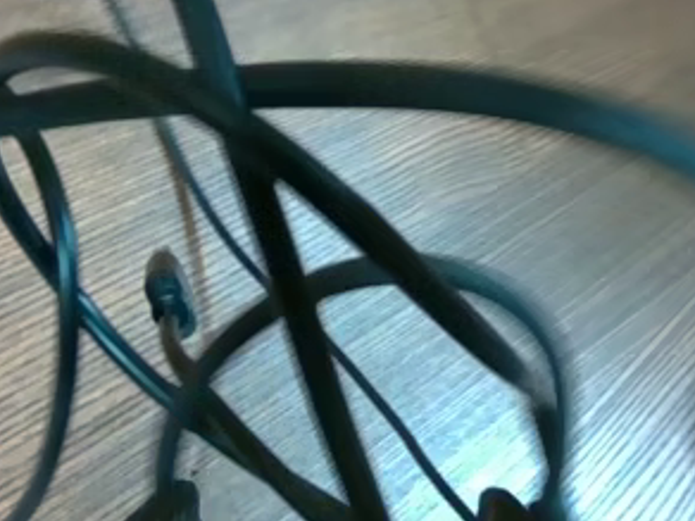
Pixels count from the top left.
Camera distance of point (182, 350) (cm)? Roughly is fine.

Somewhere near 25 cm.

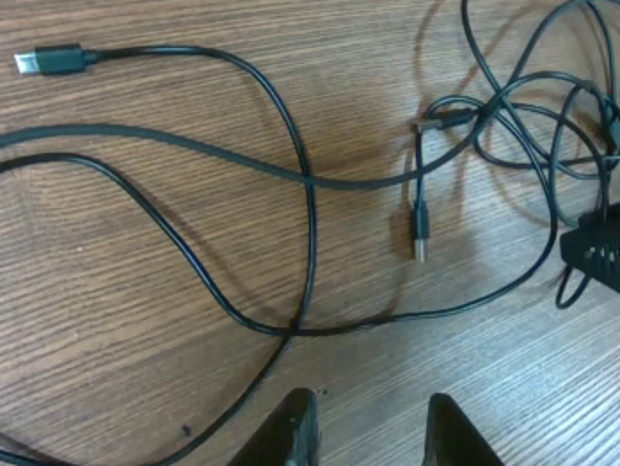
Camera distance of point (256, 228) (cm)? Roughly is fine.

Somewhere near 27 cm.

